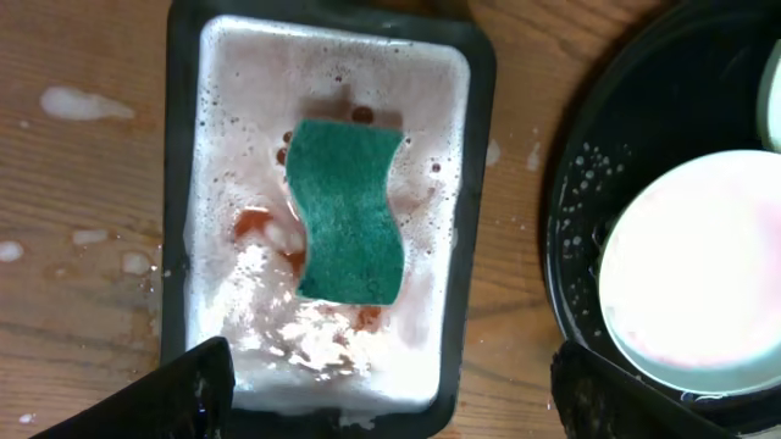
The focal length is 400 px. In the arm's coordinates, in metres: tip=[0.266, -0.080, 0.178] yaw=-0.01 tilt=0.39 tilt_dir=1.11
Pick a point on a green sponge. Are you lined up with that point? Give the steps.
Green sponge: at (339, 154)
Where the gripper would land: (348, 247)
Error right in the picture ≈ -0.006 m
Error up in the picture ≈ 0.058 m
Picture right, in the arm's axes = (cos(yaw), sin(yaw)) = (cos(-0.01), sin(-0.01)) = (1.000, -0.010)
Picture up, in the arm's axes = (-sin(yaw), cos(yaw)) = (0.010, 1.000)
Move = error right × picture right + error up × picture up = -0.006 × (1.000, -0.010) + 0.058 × (0.010, 1.000) = (-0.005, 0.058) m
New position = tip + move = (0.266, -0.080) + (-0.005, 0.058) = (0.261, -0.022) m
Length of the move = √((-0.005)² + 0.058²) = 0.058 m
Lined up (within 0.02 m)? 0.058 ≥ 0.02, so no
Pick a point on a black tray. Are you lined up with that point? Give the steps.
Black tray: at (183, 26)
Where the gripper would land: (348, 247)
Error right in the picture ≈ -0.094 m
Error up in the picture ≈ 0.129 m
Picture right, in the arm's axes = (cos(yaw), sin(yaw)) = (cos(-0.01), sin(-0.01)) = (1.000, -0.010)
Picture up, in the arm's axes = (-sin(yaw), cos(yaw)) = (0.010, 1.000)
Move = error right × picture right + error up × picture up = -0.094 × (1.000, -0.010) + 0.129 × (0.010, 1.000) = (-0.093, 0.130) m
New position = tip + move = (0.266, -0.080) + (-0.093, 0.130) = (0.173, 0.050) m
Length of the move = √((-0.093)² + 0.130²) = 0.160 m
Lined up (within 0.02 m)? 0.160 ≥ 0.02, so no
